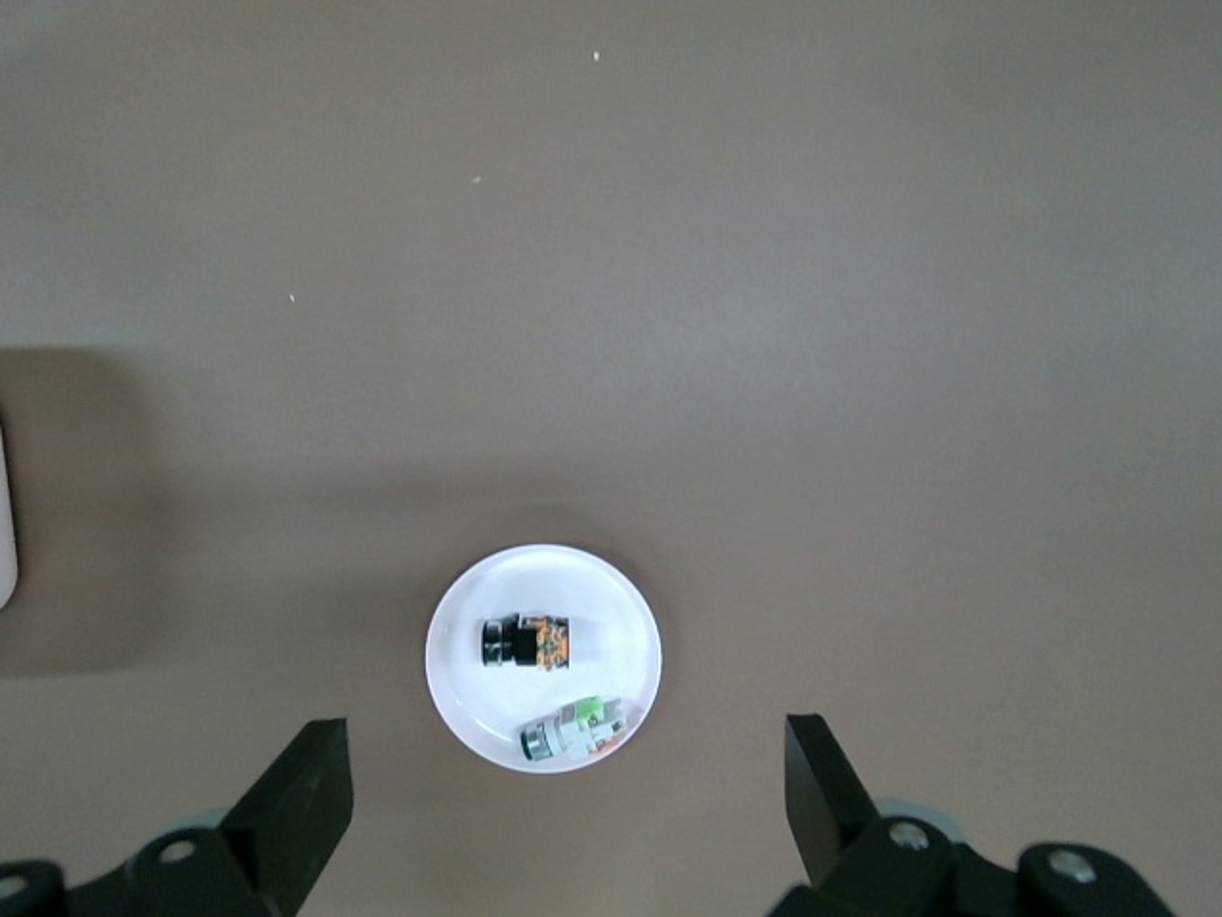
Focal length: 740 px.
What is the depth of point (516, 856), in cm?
60.7
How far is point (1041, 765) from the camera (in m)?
0.606
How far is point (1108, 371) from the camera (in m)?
0.575
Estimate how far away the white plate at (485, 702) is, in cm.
57.5
